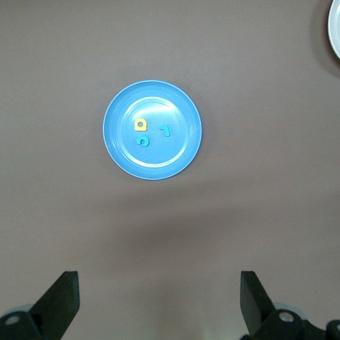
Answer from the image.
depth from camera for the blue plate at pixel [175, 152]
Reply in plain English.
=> The blue plate at pixel [175, 152] appears at a camera distance of 22.5 inches.
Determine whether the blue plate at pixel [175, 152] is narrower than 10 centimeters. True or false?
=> false
